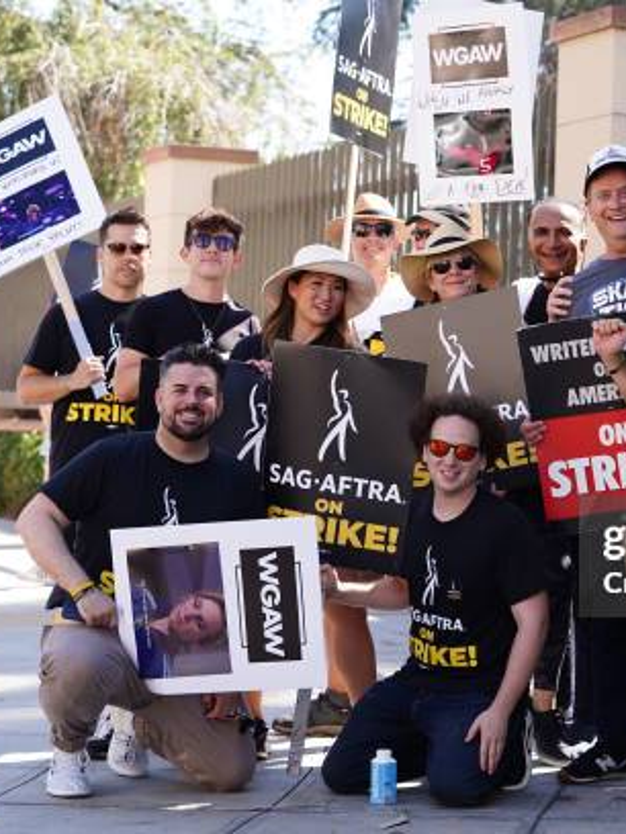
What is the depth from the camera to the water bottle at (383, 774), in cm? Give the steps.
Edge pixels: (384, 748), (382, 805)
Actual span across the line of sight ≈ 19.1 cm
Apparent span = √((384 − 382)² + (805 − 748)²) = 57 px
Focal length ≈ 2000 px
Distance = focal length × actual span ÷ apparent span = 2000 × 19.1 ÷ 57 = 670.2 cm
